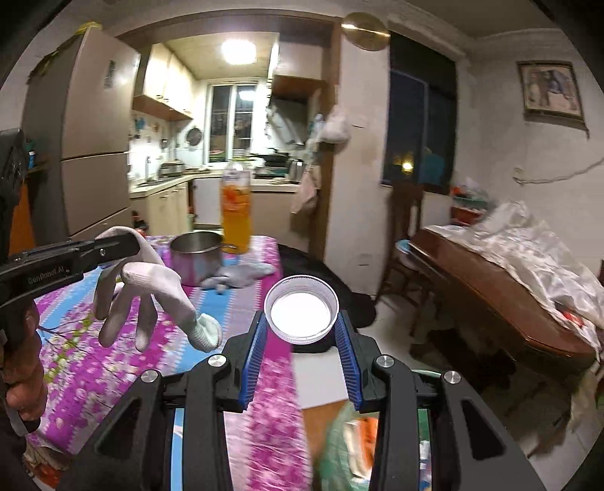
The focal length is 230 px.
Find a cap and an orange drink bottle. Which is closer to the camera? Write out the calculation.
Cap: pixel (301, 310), depth: about 13.2 cm
Orange drink bottle: pixel (236, 212), depth: about 61.6 cm
Comparison: 13.2 < 61.6
Closer: cap
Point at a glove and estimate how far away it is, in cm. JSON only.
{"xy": [159, 287], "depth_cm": 15.3}
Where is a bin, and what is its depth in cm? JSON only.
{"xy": [336, 438], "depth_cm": 22.0}
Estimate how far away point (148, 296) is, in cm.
17.3
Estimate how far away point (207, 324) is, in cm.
23.2
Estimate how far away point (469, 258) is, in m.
0.729
